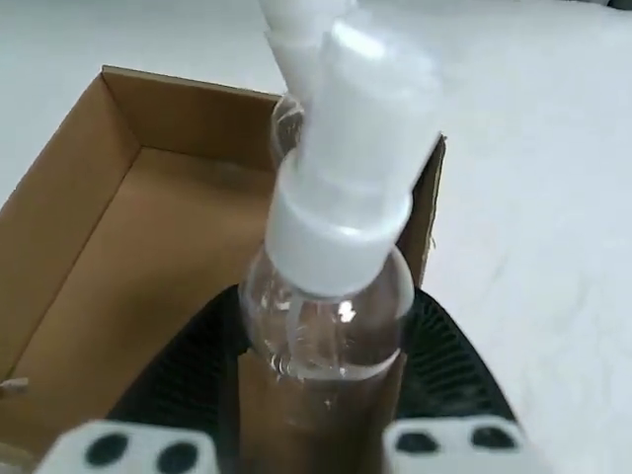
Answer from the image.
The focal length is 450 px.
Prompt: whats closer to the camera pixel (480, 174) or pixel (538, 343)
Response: pixel (538, 343)

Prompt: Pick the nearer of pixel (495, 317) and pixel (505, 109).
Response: pixel (495, 317)

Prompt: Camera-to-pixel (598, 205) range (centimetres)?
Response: 22.4 centimetres

